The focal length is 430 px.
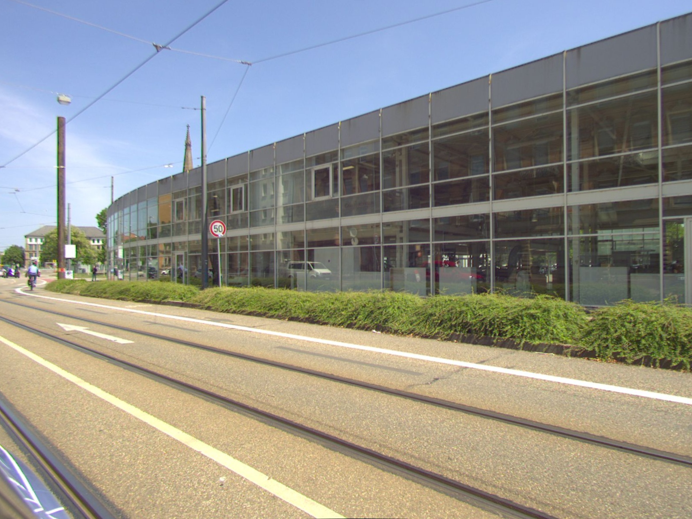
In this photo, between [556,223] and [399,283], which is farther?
[556,223]

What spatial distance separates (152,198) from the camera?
30173 mm

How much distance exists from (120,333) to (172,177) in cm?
1985

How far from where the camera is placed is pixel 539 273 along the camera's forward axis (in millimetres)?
24883

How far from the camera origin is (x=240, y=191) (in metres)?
26.8

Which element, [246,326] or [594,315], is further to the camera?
[246,326]

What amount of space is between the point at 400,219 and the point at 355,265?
3.13m

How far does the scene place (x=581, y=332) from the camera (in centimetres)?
730

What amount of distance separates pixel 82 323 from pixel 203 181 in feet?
44.6

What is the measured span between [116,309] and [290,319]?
8070 mm

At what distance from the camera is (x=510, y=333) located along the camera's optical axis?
7666mm

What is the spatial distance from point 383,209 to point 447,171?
207 inches

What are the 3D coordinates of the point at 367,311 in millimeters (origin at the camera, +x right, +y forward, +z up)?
(513, 10189, -1195)

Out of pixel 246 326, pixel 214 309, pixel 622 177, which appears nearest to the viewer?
pixel 246 326

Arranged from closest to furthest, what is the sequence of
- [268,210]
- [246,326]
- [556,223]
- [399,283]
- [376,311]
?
1. [376,311]
2. [246,326]
3. [399,283]
4. [268,210]
5. [556,223]

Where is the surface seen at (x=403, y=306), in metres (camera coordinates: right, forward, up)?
(1.31, 9.71, -1.03)

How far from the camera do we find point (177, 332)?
32.7ft

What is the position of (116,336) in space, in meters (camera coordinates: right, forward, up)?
(-4.98, 9.61, -1.62)

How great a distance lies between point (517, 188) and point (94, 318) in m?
22.6

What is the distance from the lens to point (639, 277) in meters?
11.2

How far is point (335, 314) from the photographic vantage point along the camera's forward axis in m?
10.8

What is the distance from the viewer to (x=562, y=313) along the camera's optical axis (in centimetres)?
757

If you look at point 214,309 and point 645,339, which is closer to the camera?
point 645,339
